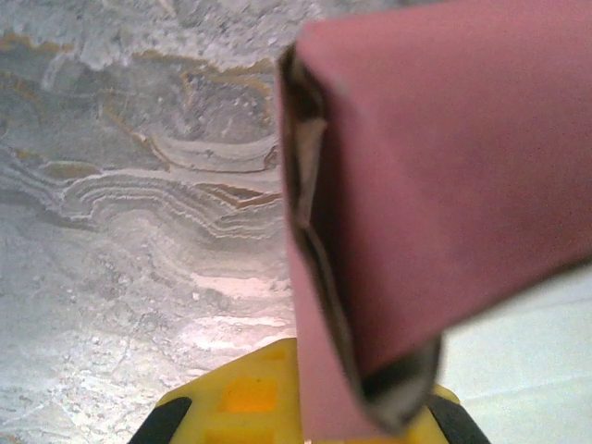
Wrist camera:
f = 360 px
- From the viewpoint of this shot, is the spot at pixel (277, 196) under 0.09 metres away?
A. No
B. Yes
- A
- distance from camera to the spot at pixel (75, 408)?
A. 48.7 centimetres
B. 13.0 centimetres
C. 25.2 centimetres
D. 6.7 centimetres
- B
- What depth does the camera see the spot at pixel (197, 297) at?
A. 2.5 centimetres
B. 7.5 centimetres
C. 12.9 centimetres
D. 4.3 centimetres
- C
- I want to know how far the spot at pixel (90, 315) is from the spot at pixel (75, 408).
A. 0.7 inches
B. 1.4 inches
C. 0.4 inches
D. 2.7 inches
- B
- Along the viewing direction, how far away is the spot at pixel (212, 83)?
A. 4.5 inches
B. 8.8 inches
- A
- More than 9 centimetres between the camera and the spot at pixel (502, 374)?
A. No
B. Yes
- B
